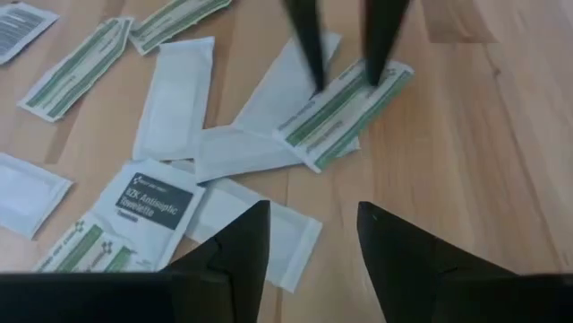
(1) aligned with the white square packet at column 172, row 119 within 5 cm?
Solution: Nope
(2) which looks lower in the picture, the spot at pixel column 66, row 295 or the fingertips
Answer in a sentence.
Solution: The spot at pixel column 66, row 295 is lower in the picture.
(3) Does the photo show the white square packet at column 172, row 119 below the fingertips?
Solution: Nope.
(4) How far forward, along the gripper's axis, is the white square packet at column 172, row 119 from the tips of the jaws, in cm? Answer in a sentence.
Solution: The approach-axis offset between the TCP and the white square packet at column 172, row 119 is 6.9 cm.
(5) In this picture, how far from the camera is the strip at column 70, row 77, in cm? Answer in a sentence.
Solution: The distance between the lens and the strip at column 70, row 77 is 18.7 cm.
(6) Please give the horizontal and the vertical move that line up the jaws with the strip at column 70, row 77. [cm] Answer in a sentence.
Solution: The sideways and vertical offset from the gripper's axis to the strip at column 70, row 77 is 15.4 cm left and 4.1 cm up.
